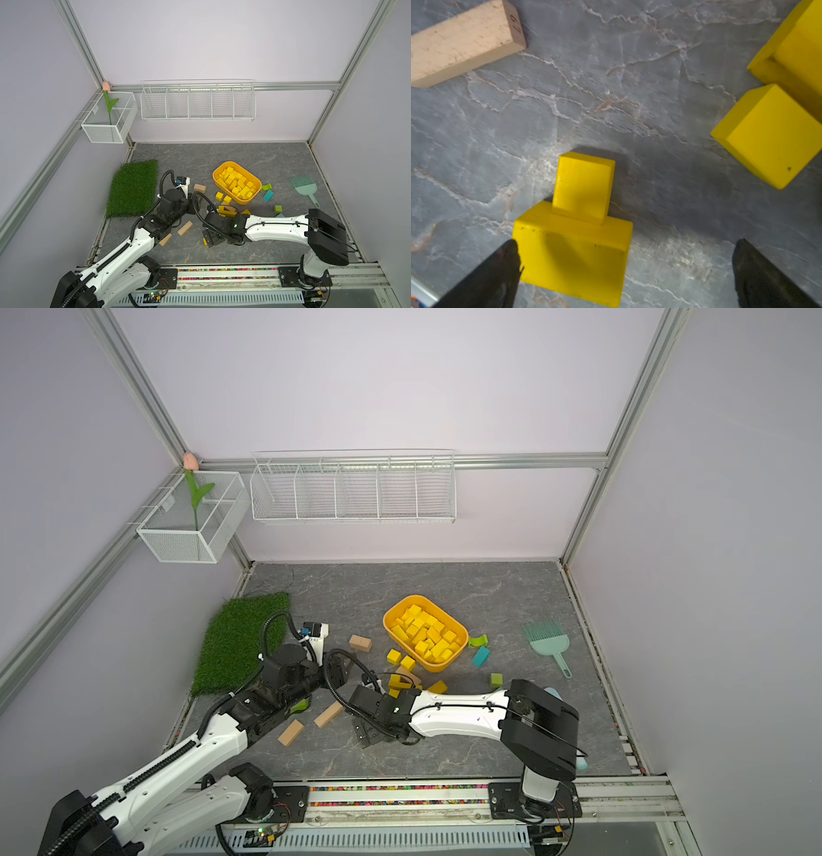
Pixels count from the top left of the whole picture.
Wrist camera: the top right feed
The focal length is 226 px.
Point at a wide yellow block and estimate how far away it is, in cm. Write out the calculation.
Pixel: (572, 258)
Edges: (514, 239), (625, 265)
Span in the image = √((625 - 514)² + (265 - 239)²) = 114 px
Actual span ≈ 5.6 cm
Distance from the camera = focal length · actual span / span in the image = 226 · 5.6 / 114 = 11.1 cm
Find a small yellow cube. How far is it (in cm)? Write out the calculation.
Pixel: (583, 187)
Edges: (555, 183), (611, 192)
Span in the image = √((611 - 555)² + (192 - 183)²) = 57 px
Actual span ≈ 3.1 cm
Distance from the camera = focal length · actual span / span in the image = 226 · 3.1 / 57 = 12.3 cm
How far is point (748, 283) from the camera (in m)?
0.090
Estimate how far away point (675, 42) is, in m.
0.126
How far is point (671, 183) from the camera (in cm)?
12.8
